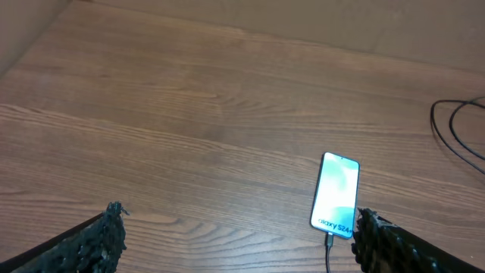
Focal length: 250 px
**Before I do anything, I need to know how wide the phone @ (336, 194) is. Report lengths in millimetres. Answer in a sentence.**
The phone @ (336, 194) is roughly 78 mm across.

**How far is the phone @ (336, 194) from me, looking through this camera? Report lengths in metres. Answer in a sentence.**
Measured from the camera, the phone @ (336, 194) is 0.466 m away.

